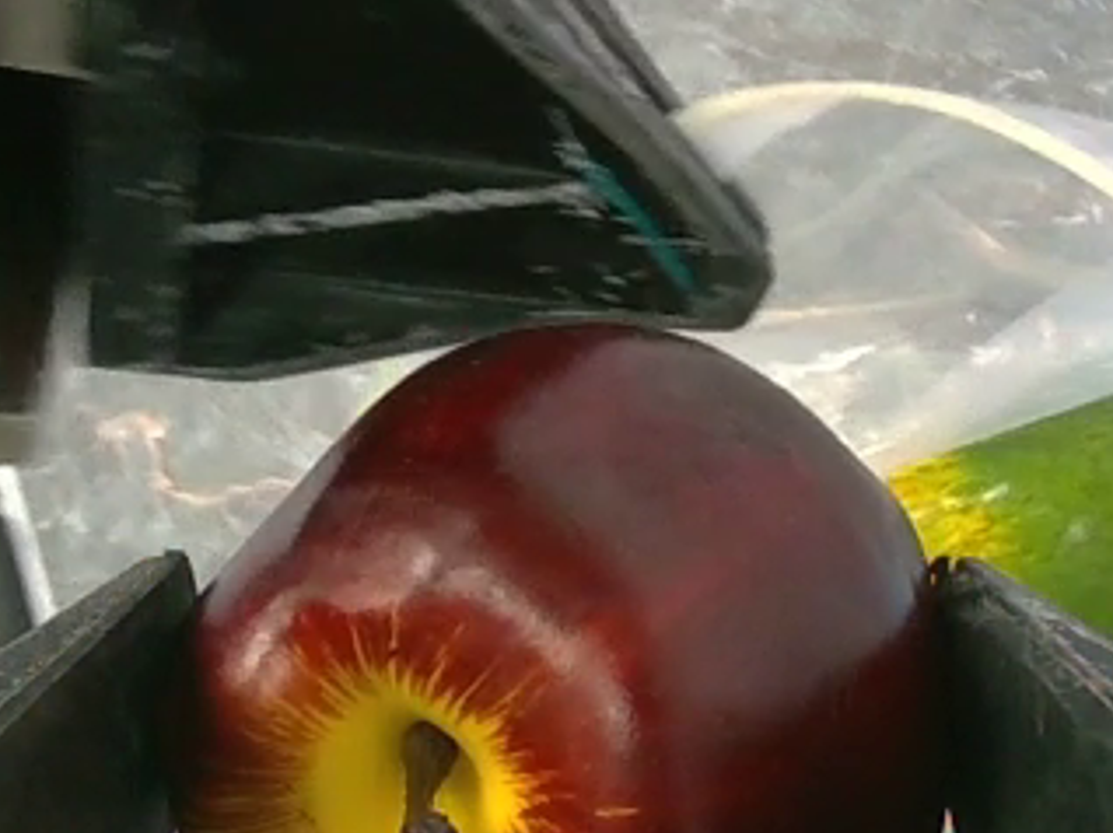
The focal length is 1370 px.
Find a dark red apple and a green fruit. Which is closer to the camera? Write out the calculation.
Dark red apple: at (582, 698), depth ~ 10.6 cm
Green fruit: at (1107, 502), depth ~ 29.4 cm
Compare the depths: 10.6 < 29.4
Answer: dark red apple
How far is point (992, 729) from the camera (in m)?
0.12
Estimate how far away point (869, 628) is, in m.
0.12
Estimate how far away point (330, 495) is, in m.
0.12
